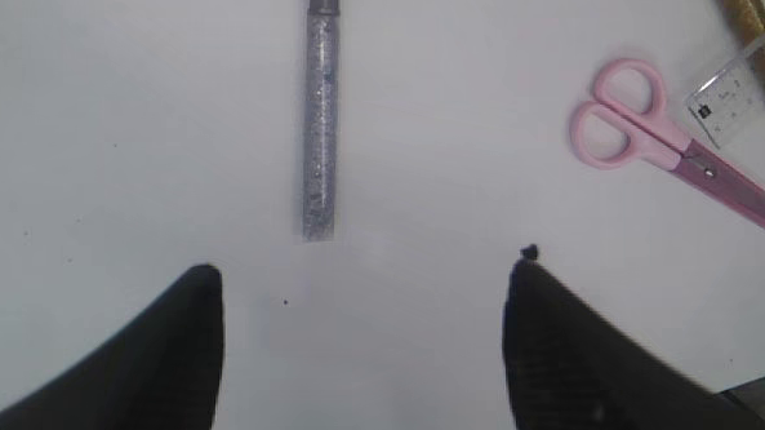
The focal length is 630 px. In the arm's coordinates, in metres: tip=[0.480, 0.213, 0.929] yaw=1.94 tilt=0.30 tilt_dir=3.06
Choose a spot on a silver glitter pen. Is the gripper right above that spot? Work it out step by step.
Silver glitter pen: pixel (321, 20)
Going straight down, the gripper lands at: (314, 190)
Error right in the image ≈ 0.003 m
Error up in the image ≈ 0.072 m
Image right, in the arm's axes = (cos(yaw), sin(yaw)) = (cos(1.94), sin(1.94)) = (-0.361, 0.933)
Image up, in the arm's axes = (-sin(yaw), cos(yaw)) = (-0.933, -0.361)
Move = error right * image right + error up * image up = 0.003 * (-0.361, 0.933) + 0.072 * (-0.933, -0.361) = (-0.068, -0.023) m
Goal = tip + move = (0.480, 0.213) + (-0.068, -0.023) = (0.412, 0.190) m
Distance to move = sqrt((-0.068)^2 + (-0.023)^2) = 0.072 m
Lined up (within 0.02 m)? 0.072 >= 0.02, so no
